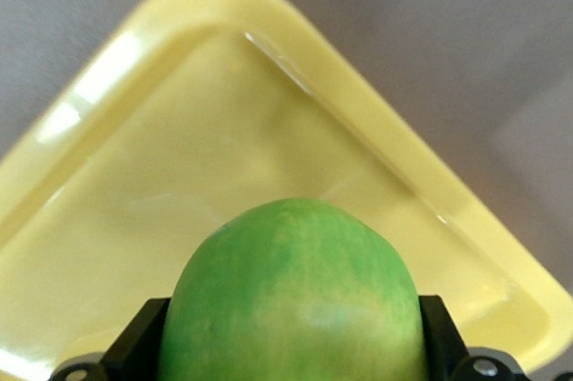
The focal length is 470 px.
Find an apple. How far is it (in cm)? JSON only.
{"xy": [293, 318], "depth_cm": 11.0}
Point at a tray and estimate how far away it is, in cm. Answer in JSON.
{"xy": [117, 198], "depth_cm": 21.3}
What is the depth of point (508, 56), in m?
0.19
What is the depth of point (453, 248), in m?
0.24
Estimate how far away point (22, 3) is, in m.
0.17
